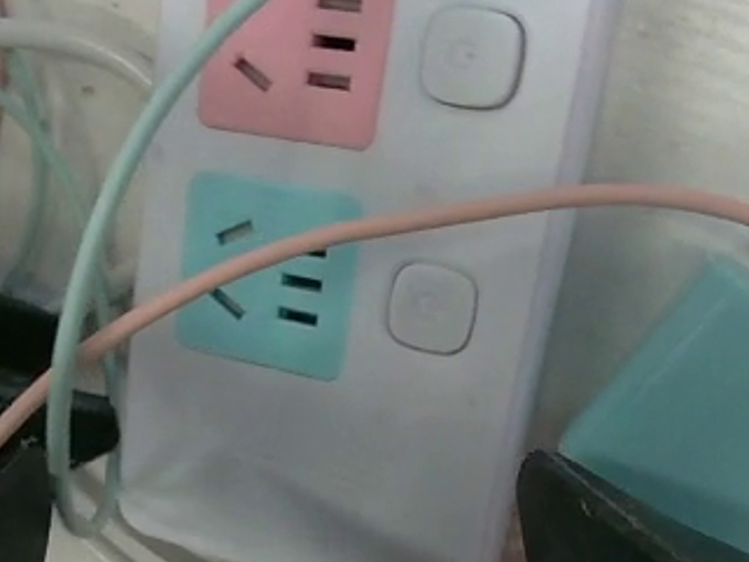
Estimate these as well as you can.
[request] Measuring in pixels up from the bottom edge of the photo, is the socket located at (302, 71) at a lesser height than the teal plug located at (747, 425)?
[reply] no
[request] If tape were laid horizontally from the left edge of the picture, which would it reach using less tape, the teal plug or the socket?
[reply] the socket
[request] Which way, left or right in the camera's view, would the teal plug move if kicked on the side turned away from the socket?
[reply] left
